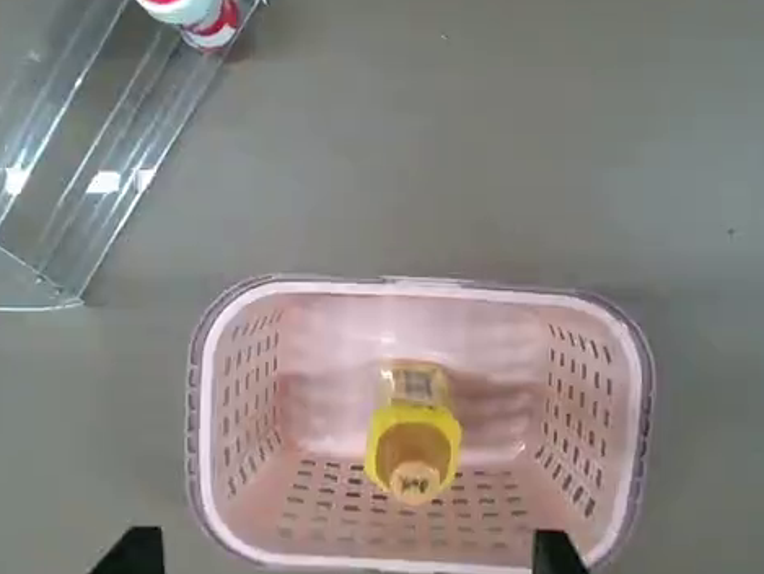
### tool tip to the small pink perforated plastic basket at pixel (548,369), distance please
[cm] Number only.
42.6

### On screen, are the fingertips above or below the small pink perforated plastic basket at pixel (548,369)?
below

